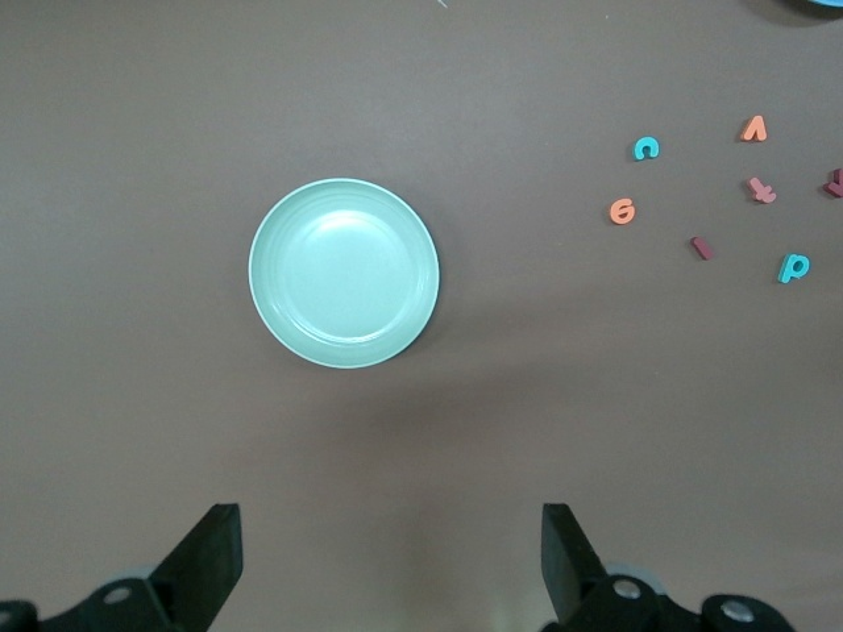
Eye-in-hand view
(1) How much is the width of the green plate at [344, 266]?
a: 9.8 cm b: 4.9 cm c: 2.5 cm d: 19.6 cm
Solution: d
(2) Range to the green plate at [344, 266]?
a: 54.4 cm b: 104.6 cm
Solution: a
